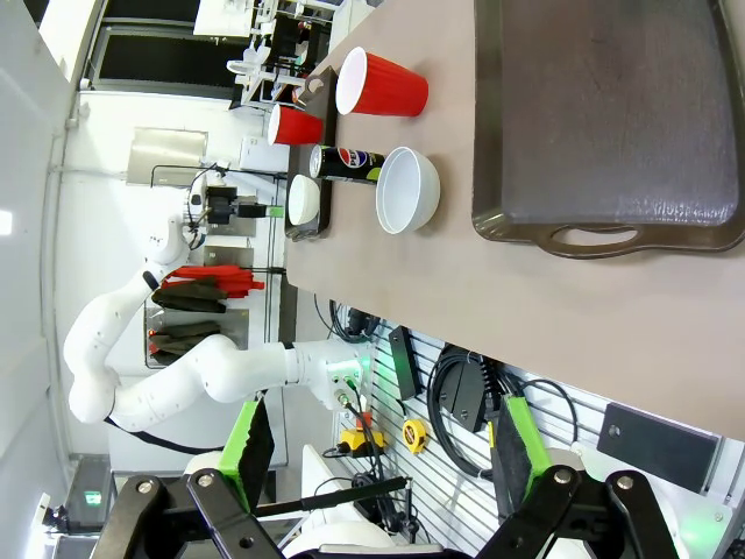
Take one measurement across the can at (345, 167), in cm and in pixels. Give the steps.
True size: about 5.0 cm
Opposite edges: (344, 181), (348, 149)
Apparent size = sqrt((348 - 344)^2 + (181 - 149)^2) = 32 px
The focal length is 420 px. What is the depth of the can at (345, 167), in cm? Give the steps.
Distance from the camera = focal length * true size / apparent size = 420 * 5.0 / 32 = 65.6 cm
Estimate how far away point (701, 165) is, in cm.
22.8
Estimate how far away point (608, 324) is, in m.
0.311
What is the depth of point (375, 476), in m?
0.912
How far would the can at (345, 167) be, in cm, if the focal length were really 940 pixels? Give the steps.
Distance from the camera = focal length * true size / apparent size = 940 * 5.0 / 32 = 146.9 cm
